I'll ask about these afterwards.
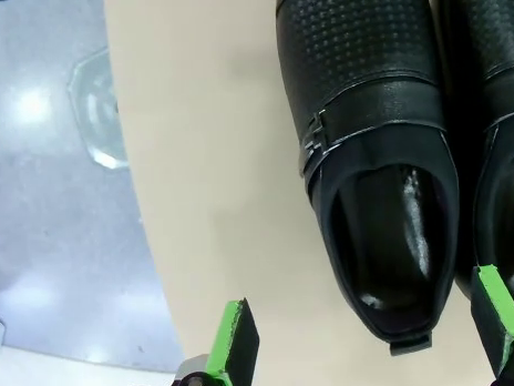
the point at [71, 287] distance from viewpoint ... 1581 mm
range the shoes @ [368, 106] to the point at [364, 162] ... 24 mm
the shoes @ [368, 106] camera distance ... 164 mm
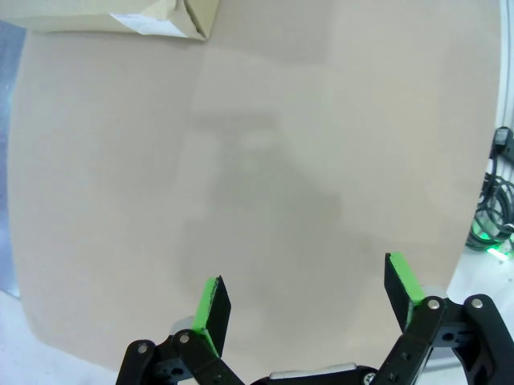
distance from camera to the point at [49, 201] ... 283 mm
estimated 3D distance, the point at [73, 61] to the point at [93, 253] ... 220 mm
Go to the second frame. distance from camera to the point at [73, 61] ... 247 mm
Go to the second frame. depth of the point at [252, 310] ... 322 mm
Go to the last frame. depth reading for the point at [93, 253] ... 299 mm
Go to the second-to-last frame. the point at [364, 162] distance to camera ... 162 mm
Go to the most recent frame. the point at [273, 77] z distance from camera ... 263 mm
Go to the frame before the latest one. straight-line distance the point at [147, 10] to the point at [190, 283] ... 210 mm
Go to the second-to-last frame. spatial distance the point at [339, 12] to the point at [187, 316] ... 265 mm
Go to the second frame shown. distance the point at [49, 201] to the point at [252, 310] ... 274 mm
